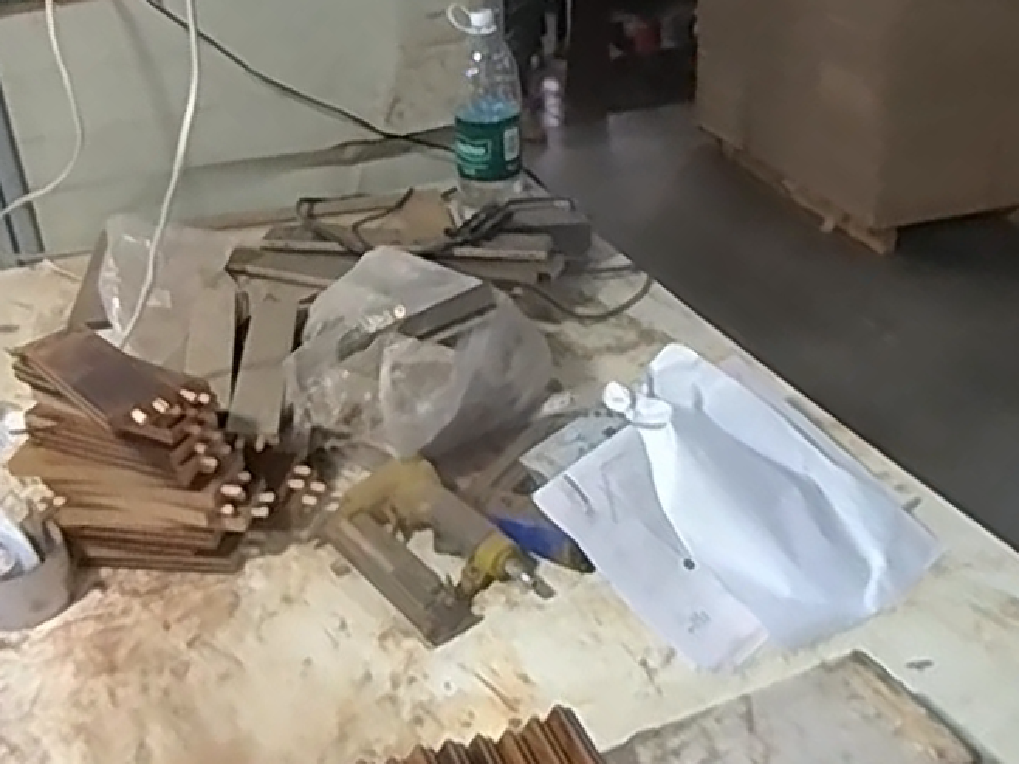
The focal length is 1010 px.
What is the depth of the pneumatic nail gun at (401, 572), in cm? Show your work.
Edges: (320, 527), (550, 594)
Real size ~ 21.4 cm
Size in the image = sqrt((550 - 320)**2 + (594 - 527)**2) = 240 px
Distance from the camera = focal length * real size / size in the image = 1010 * 21.4 / 240 = 90.1 cm
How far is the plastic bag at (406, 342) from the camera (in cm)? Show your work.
Edges: (292, 360), (553, 360)
Real size ~ 28.0 cm
Size in the image = 553 - 292 = 261 px
Distance from the camera = focal length * real size / size in the image = 1010 * 28.0 / 261 = 108.4 cm
